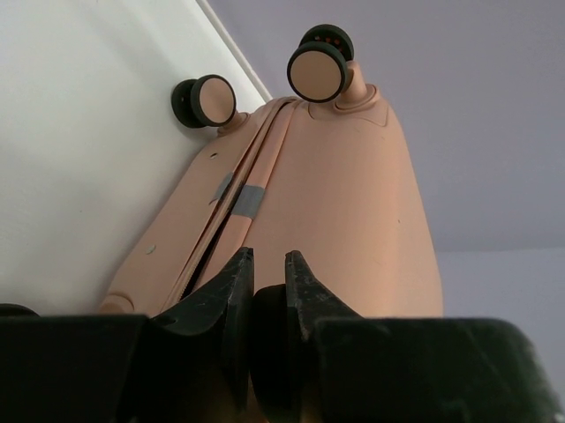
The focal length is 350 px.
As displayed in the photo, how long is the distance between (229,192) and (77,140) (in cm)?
13.0

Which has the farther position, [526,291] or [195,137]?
[526,291]

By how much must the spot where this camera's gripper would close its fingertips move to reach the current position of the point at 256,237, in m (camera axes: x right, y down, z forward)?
(-0.014, -0.001, 0.092)

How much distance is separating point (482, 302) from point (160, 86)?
92.2 centimetres

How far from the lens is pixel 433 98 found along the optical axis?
1.819 ft

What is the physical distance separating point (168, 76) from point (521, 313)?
945 millimetres

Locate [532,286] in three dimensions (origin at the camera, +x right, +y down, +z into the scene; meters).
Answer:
(0.628, 0.181, 0.858)

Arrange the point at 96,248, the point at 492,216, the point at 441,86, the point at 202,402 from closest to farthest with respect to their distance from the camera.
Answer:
the point at 202,402, the point at 96,248, the point at 441,86, the point at 492,216

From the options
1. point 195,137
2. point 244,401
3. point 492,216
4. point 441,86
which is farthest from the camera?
point 492,216

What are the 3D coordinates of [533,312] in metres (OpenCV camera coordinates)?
(0.611, 0.238, 0.831)

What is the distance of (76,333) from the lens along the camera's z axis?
0.104 ft

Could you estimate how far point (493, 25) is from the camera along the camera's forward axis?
44.0cm

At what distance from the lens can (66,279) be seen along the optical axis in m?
0.26

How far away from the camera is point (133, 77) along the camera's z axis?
0.33m

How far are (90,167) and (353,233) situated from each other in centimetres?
21.9

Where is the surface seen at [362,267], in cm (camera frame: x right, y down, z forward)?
(4.9, 3.3, 21.9)

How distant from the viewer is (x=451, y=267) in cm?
97.8

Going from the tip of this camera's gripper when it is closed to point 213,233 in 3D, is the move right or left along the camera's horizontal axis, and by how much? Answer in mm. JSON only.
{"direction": "left", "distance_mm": 47}

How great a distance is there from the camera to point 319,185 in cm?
26.3

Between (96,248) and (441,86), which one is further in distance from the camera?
(441,86)

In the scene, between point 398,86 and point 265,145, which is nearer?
point 265,145

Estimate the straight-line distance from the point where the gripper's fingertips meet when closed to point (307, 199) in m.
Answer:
0.11

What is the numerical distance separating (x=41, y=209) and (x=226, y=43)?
1.201ft

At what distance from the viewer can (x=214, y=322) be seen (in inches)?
2.72

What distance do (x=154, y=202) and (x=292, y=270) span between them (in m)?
0.26

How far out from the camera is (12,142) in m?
0.23

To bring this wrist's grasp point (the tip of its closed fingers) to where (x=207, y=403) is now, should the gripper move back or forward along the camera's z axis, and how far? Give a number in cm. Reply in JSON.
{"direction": "back", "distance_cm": 8.6}
